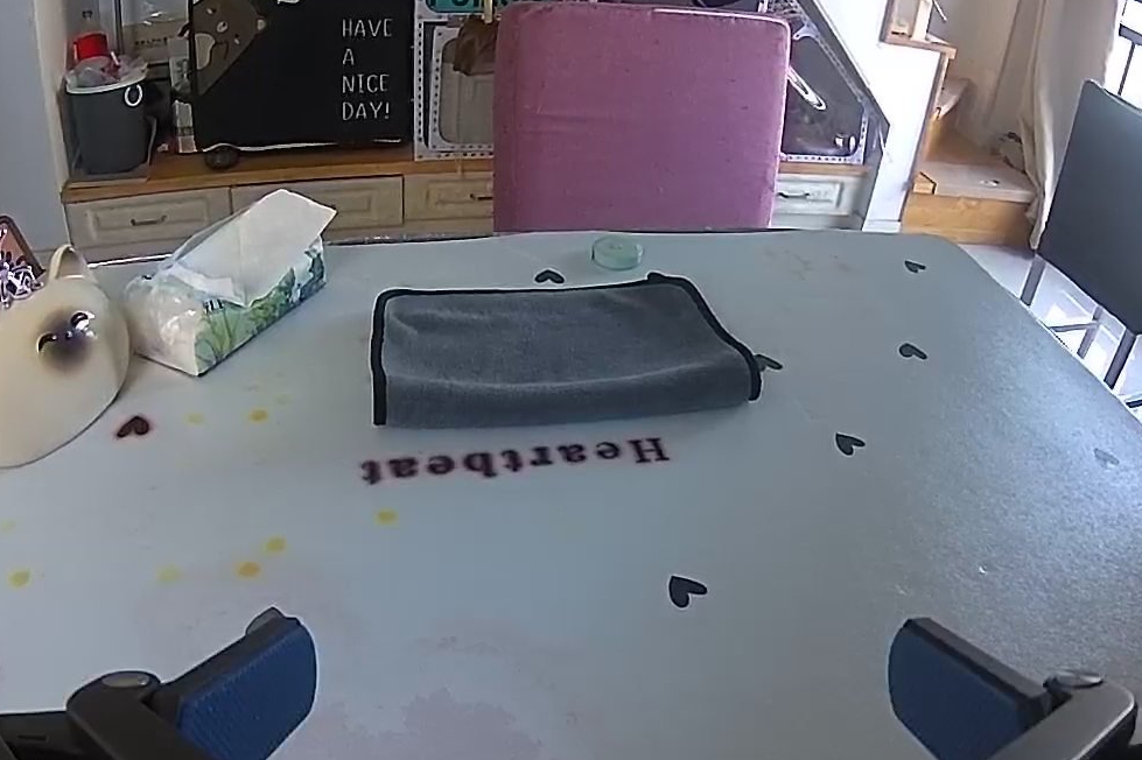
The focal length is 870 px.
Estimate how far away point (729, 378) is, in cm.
67.2
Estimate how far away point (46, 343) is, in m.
0.528
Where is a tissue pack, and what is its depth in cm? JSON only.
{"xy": [231, 281], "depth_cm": 64.8}
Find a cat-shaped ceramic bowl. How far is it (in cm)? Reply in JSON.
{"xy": [23, 375], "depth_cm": 51.8}
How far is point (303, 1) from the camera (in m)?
1.969
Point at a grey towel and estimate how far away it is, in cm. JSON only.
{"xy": [614, 349], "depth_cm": 71.4}
